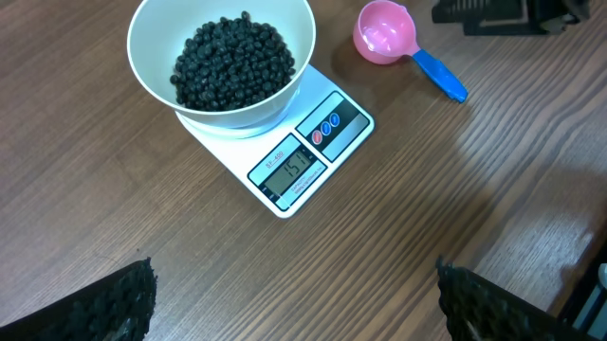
Q1. How far would the fingers have to move in a straight line to touch the scale at (303, 156)? I need it in cm.
A1. 23.7 centimeters.

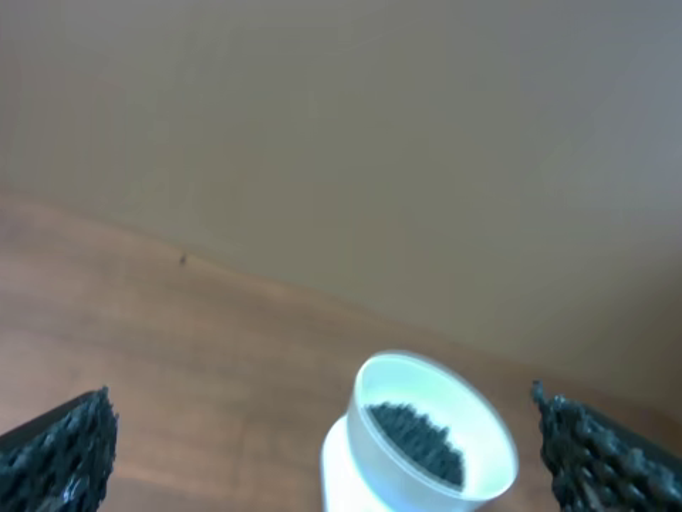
Q2. How far would the fingers have to move in a straight line to touch the bowl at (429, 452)? I need it in cm.
A2. 40.7 centimeters.

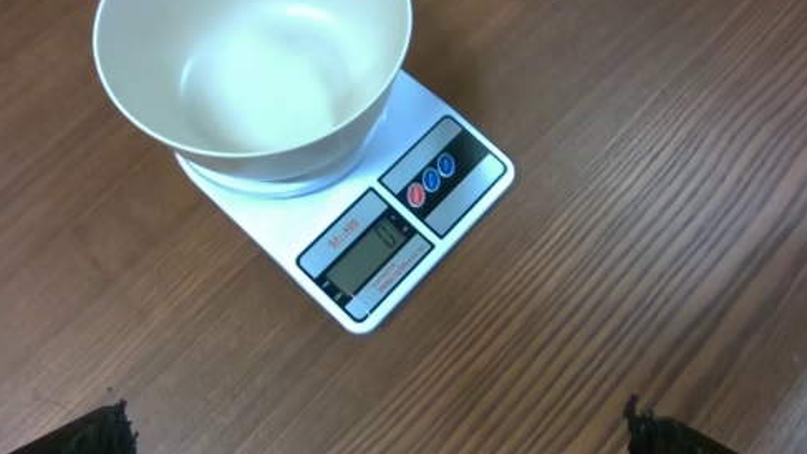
Q3. How far would the fingers have to move in a straight line to touch the empty white bowl at (252, 57)? I need it in cm.
A3. 30.8 centimeters.

